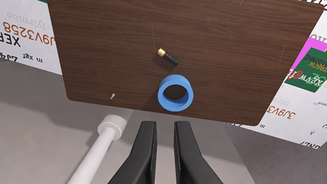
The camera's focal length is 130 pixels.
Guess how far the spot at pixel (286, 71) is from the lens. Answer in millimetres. Close to 372 millimetres.
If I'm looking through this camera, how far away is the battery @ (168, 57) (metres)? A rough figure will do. That's 0.35 metres.
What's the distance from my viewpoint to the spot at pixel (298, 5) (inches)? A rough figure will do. Looks like 12 inches.
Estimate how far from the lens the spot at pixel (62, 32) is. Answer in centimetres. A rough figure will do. 35 centimetres.
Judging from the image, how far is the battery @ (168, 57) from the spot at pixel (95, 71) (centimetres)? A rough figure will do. 23 centimetres or so.
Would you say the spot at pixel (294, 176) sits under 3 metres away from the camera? yep
